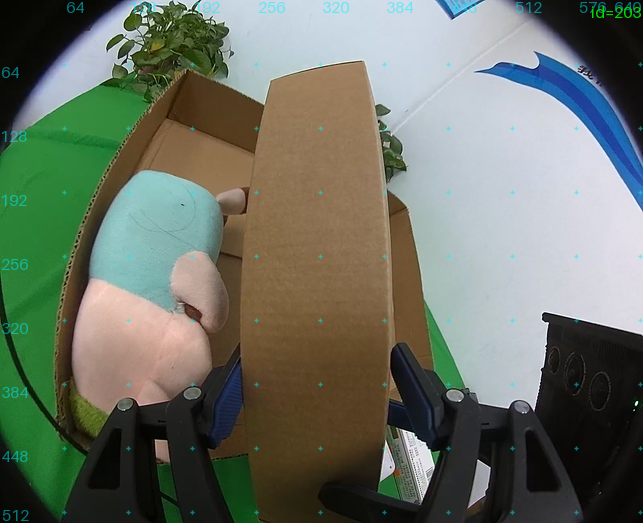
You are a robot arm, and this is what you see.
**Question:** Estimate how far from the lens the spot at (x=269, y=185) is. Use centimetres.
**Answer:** From where the picture was taken, the spot at (x=269, y=185) is about 10.4 centimetres away.

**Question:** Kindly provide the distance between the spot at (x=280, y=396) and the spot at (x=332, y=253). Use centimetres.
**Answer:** Straight-line distance, the spot at (x=280, y=396) to the spot at (x=332, y=253): 6.1 centimetres.

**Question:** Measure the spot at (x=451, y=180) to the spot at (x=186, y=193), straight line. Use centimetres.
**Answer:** The spot at (x=451, y=180) and the spot at (x=186, y=193) sit about 103.2 centimetres from each other.

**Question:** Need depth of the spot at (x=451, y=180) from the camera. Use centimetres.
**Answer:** The range from the camera to the spot at (x=451, y=180) is 87.2 centimetres.

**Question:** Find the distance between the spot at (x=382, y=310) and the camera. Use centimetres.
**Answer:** In this image, the depth of the spot at (x=382, y=310) is roughly 8.8 centimetres.

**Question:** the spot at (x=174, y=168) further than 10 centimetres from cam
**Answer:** yes

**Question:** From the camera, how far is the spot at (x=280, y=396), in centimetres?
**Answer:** Seen from the camera, the spot at (x=280, y=396) lies at a depth of 9.1 centimetres.

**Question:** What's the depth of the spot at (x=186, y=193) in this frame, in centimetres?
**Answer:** The spot at (x=186, y=193) is at a depth of 12.7 centimetres.

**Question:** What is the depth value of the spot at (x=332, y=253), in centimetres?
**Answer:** From the viewpoint of this photo, the spot at (x=332, y=253) is 9.4 centimetres away.

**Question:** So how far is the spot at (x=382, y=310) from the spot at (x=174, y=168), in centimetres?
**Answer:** Taking depth into account, the spot at (x=382, y=310) and the spot at (x=174, y=168) are 26.1 centimetres apart.

